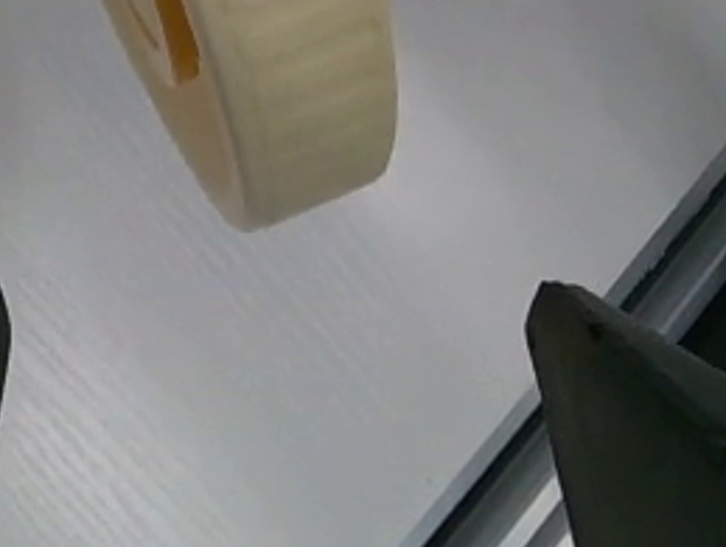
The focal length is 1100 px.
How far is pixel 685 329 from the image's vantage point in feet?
1.333

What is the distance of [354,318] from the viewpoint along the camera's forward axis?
341mm

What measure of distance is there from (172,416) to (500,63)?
0.532ft

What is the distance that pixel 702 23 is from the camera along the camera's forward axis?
423 mm

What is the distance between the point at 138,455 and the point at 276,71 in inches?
8.35

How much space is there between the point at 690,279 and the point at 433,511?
0.439 ft

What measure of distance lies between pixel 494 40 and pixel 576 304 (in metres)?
0.243

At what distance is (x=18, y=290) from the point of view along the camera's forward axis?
11.27 inches

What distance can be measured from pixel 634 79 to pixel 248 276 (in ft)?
0.566

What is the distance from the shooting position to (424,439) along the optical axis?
356mm

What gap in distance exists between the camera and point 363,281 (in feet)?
1.125

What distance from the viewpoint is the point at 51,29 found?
289 mm

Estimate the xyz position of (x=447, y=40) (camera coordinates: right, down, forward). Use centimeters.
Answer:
(2.8, -7.7, 35.9)

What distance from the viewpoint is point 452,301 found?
1.184 feet

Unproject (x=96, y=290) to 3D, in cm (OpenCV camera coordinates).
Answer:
(-7.3, 0.4, 29.8)

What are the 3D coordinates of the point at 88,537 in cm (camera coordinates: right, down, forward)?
(-7.5, 7.1, 29.8)

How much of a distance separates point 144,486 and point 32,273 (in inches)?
2.65

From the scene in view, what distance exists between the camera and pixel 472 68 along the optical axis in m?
0.364
